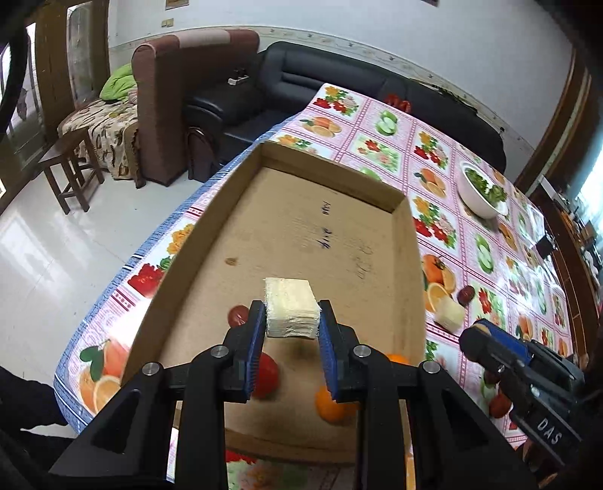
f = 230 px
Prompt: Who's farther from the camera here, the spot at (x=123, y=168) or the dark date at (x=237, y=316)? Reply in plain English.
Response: Farther: the spot at (x=123, y=168)

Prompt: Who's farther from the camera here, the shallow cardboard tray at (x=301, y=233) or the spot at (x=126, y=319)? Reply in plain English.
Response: Farther: the shallow cardboard tray at (x=301, y=233)

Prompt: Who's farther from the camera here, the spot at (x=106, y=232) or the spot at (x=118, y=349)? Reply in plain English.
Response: Farther: the spot at (x=106, y=232)

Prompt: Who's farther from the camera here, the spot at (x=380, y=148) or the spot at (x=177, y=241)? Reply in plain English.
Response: Farther: the spot at (x=380, y=148)

